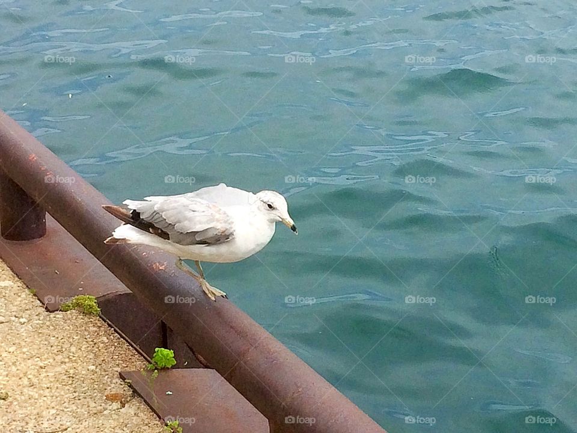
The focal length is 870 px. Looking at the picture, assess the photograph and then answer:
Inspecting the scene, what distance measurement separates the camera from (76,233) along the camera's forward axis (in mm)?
3457

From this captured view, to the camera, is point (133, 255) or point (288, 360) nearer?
point (288, 360)

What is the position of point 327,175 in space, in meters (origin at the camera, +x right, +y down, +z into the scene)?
(0.33, -0.35, 7.43)

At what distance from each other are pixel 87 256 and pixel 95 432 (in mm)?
1235

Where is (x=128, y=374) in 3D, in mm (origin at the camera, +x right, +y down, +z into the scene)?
(-610, 605, 3312)

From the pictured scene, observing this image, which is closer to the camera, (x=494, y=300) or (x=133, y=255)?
(x=133, y=255)

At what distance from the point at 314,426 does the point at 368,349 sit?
3.16 metres

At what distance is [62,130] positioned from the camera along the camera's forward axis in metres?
8.28

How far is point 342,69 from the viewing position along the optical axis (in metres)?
9.08

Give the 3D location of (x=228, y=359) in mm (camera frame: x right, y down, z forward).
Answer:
(-186, 444, 2699)

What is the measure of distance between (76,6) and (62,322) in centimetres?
821

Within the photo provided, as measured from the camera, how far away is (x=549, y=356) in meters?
5.36

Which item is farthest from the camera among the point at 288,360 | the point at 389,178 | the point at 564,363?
the point at 389,178

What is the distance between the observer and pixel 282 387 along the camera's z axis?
252cm

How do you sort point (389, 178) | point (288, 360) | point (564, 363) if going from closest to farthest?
point (288, 360), point (564, 363), point (389, 178)

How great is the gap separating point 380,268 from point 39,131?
12.8ft

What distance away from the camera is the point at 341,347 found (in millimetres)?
5543

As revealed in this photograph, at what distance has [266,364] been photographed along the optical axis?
2588 mm

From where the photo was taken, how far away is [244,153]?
7.72m

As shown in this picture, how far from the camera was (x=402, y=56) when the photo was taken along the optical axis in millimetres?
9367

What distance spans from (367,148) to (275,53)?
223cm

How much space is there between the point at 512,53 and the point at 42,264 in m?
6.70

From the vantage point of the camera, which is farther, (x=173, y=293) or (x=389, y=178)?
(x=389, y=178)
